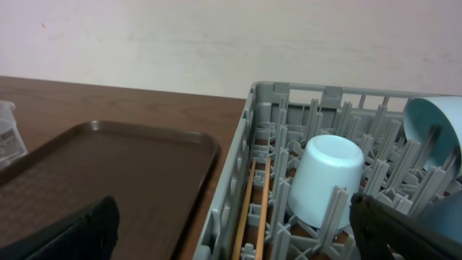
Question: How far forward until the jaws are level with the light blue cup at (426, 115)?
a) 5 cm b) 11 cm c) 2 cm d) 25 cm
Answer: d) 25 cm

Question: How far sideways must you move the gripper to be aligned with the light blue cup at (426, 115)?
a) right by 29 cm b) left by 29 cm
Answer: a) right by 29 cm

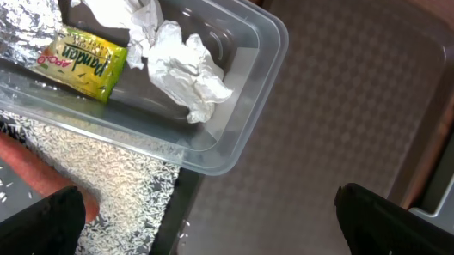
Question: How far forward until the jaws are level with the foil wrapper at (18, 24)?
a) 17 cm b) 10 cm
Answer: a) 17 cm

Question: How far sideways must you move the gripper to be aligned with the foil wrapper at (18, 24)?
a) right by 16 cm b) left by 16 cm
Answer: b) left by 16 cm

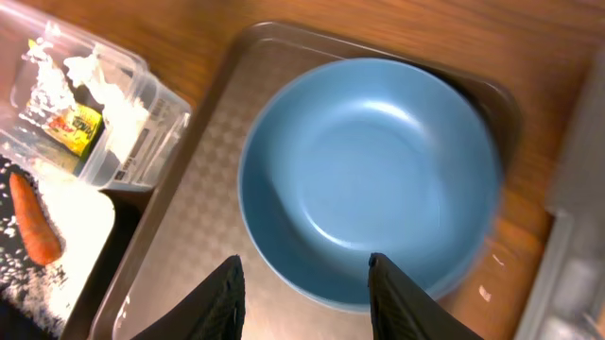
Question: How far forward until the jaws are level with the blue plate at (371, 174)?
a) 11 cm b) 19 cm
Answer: b) 19 cm

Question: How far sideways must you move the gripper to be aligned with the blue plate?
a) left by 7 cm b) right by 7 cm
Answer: b) right by 7 cm

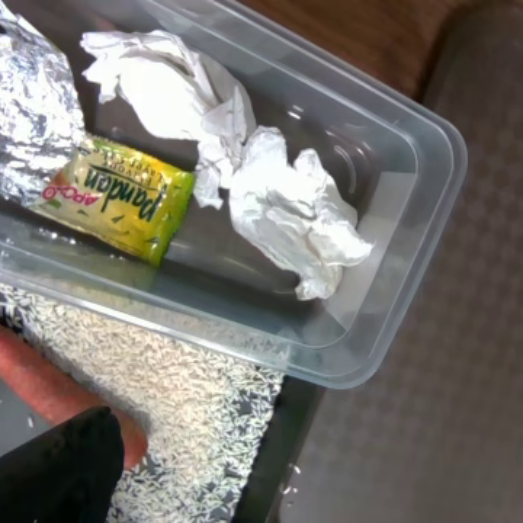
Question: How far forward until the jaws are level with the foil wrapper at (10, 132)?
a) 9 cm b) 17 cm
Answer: b) 17 cm

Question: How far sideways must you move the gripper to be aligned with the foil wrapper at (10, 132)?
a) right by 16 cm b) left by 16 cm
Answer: b) left by 16 cm

